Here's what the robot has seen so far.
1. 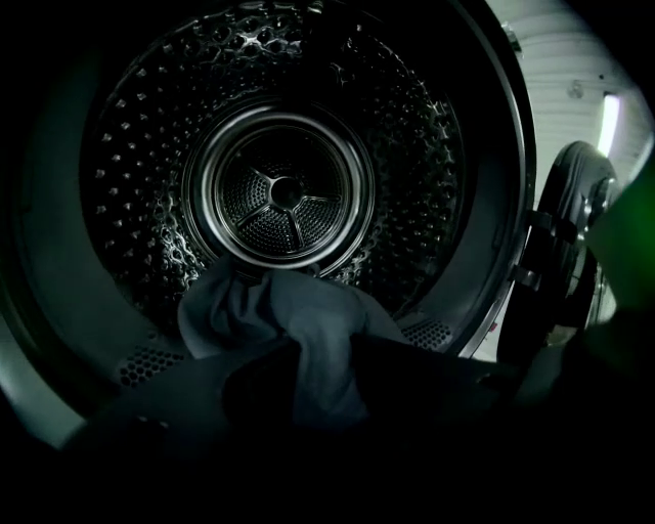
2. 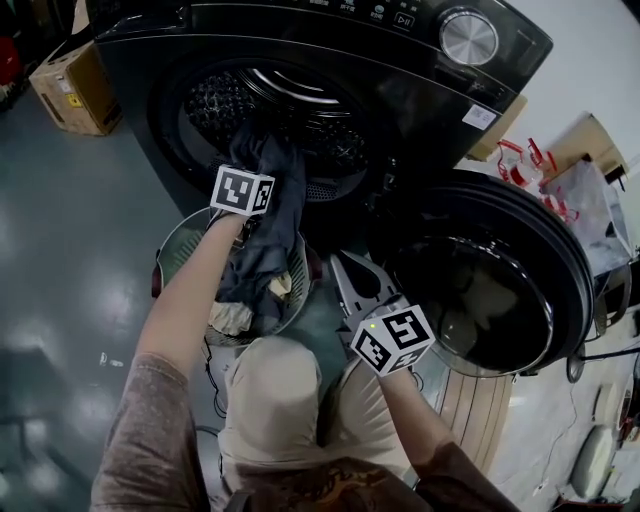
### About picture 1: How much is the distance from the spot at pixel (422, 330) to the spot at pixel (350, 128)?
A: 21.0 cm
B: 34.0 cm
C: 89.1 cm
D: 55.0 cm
D

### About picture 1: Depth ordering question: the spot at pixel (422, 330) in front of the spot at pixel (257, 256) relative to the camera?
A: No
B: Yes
B

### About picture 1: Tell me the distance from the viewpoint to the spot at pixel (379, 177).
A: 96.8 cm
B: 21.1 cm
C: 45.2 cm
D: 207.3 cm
C

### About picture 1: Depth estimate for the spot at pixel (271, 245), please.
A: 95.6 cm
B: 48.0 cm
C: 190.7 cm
B

